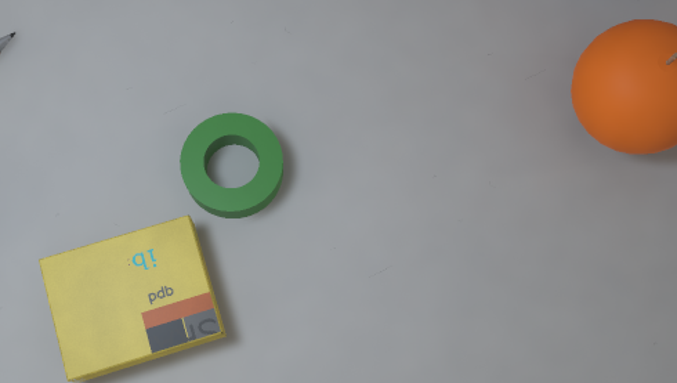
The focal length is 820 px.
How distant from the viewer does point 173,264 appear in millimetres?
447

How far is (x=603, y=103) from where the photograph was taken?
45.4cm

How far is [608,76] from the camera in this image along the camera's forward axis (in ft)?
1.48

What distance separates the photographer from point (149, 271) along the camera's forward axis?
1.462ft

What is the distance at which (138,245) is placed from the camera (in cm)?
44.9

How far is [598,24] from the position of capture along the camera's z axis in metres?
0.53

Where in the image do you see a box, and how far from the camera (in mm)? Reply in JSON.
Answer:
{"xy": [130, 299], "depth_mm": 441}

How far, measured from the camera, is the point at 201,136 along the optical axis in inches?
18.64

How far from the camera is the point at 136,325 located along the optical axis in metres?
0.44
